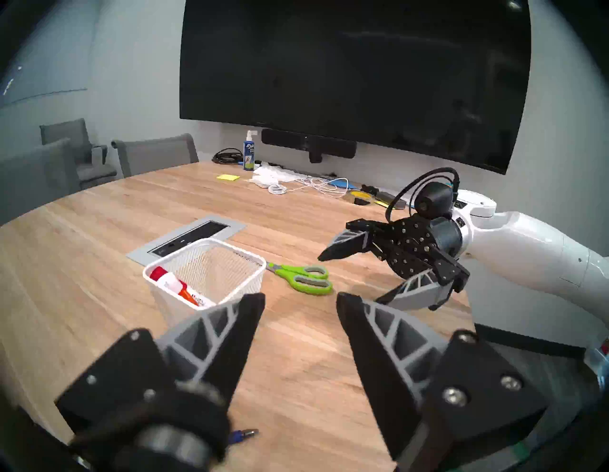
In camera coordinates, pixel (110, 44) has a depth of 132.3 cm.
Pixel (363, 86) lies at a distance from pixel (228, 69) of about 67.3 cm.
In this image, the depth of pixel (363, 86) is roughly 89.5 cm.
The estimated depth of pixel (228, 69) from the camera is 105.0 cm.
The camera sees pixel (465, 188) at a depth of 100.4 cm.
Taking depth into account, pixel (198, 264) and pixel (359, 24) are 108.5 cm apart.
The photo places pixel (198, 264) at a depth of 27.5 cm.
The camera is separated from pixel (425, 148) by 90.2 cm.
